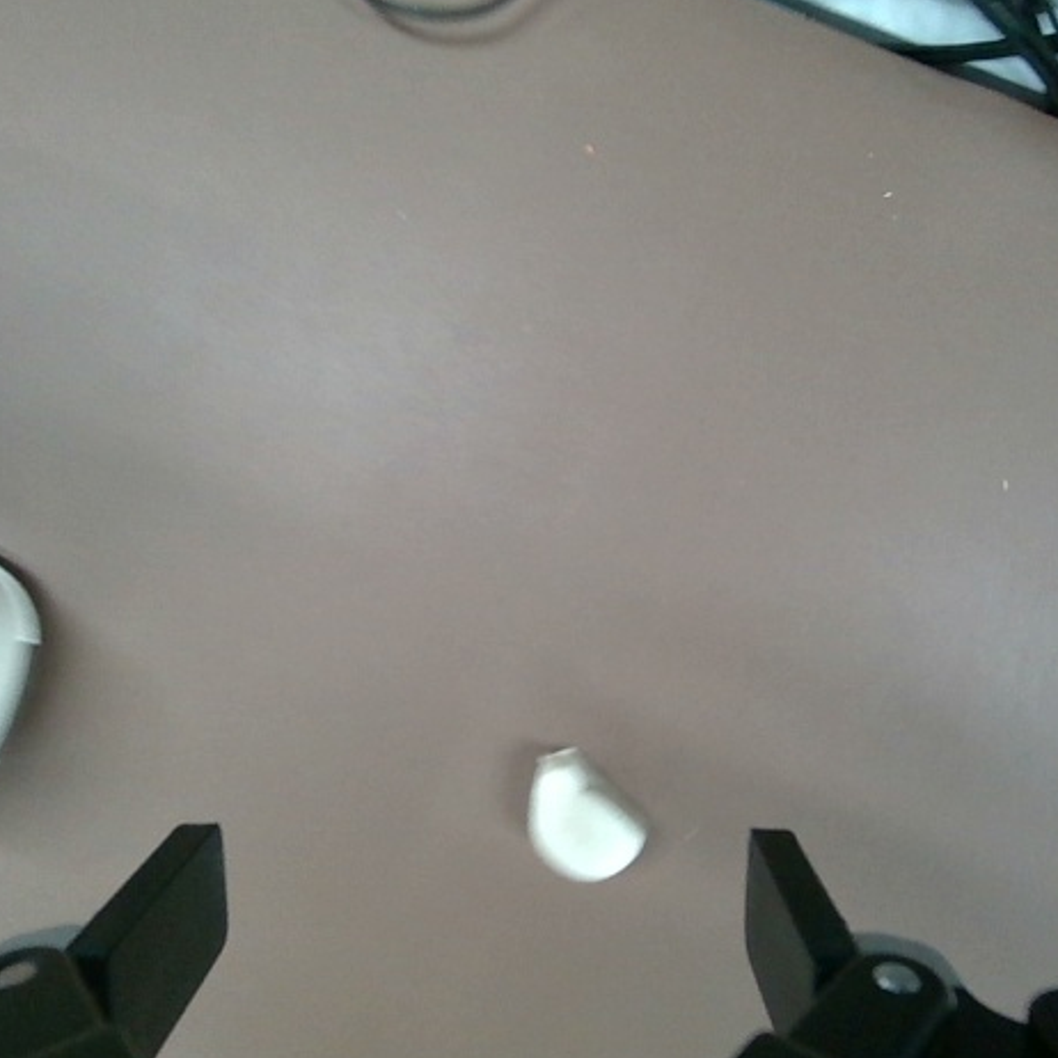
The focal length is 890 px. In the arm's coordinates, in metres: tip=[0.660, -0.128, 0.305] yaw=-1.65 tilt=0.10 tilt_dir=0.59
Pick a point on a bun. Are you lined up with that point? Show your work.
Bun: pixel (587, 816)
Where the gripper would land: (559, 657)
Error right in the picture: about 0.014 m
Error up in the picture: about -0.076 m
Picture right, in the arm's axes = (cos(yaw), sin(yaw)) = (cos(-1.65), sin(-1.65)) = (-0.079, -0.997)
Picture up, in the arm's axes = (-sin(yaw), cos(yaw)) = (0.997, -0.079)
Move = error right * picture right + error up * picture up = 0.014 * (-0.079, -0.997) + (-0.076) * (0.997, -0.079) = (-0.077, -0.008) m
New position = tip + move = (0.660, -0.128) + (-0.077, -0.008) = (0.583, -0.136) m
Distance to move = sqrt((-0.077)^2 + (-0.008)^2) = 0.077 m
Lined up (within 0.02 m)? 0.077 >= 0.02, so no
